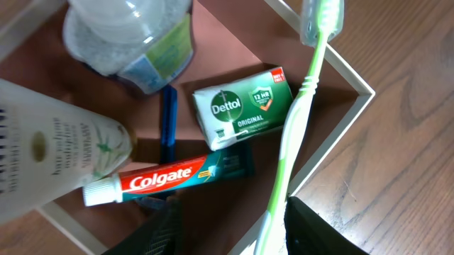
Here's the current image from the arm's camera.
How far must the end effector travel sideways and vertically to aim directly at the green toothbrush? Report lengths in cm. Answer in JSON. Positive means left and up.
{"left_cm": -5.3, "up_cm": 7.1}
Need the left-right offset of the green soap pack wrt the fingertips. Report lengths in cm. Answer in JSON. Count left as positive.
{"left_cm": -1.2}
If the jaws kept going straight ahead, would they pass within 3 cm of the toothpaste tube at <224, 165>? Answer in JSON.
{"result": false}
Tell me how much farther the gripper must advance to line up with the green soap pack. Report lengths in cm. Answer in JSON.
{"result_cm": 12.0}
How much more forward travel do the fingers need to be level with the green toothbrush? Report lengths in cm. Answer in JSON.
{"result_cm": 7.3}
